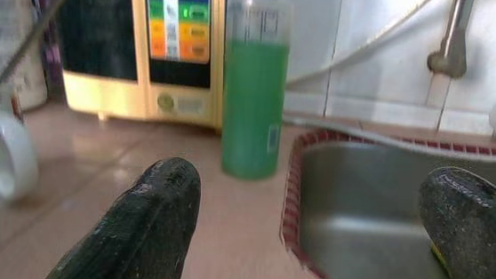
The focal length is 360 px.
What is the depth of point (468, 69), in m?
0.56
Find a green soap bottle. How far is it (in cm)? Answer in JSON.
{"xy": [255, 87], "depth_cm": 32.2}
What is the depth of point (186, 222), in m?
0.09
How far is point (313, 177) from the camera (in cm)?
50.2
